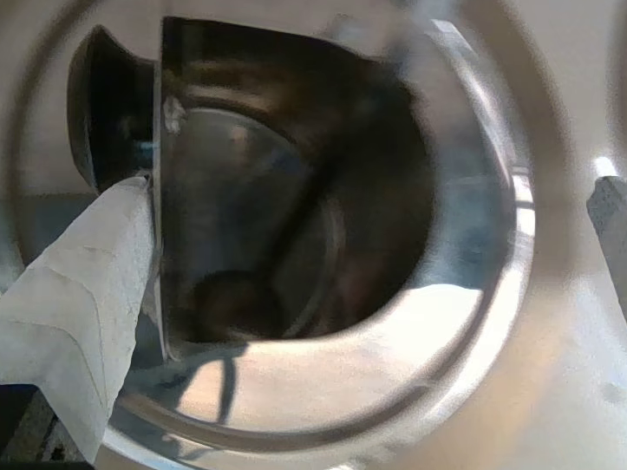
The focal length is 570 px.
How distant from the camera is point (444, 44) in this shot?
0.916 feet

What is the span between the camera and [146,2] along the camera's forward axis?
0.223 m

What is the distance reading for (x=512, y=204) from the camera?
11.10 inches

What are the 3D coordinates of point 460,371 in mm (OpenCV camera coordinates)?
(67, 62, 255)

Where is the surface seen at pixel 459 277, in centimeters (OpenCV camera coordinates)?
(6.9, 2.0, 26.3)

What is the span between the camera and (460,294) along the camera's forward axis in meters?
0.261

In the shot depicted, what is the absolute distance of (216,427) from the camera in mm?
214

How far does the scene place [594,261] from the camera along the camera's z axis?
1.016 feet

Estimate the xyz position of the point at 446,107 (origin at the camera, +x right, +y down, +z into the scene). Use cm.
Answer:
(6.6, -6.3, 27.8)

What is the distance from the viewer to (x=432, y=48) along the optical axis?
0.272 metres

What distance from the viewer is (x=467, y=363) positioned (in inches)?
10.13

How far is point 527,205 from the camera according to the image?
28.7 cm

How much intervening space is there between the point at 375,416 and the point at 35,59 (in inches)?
7.67
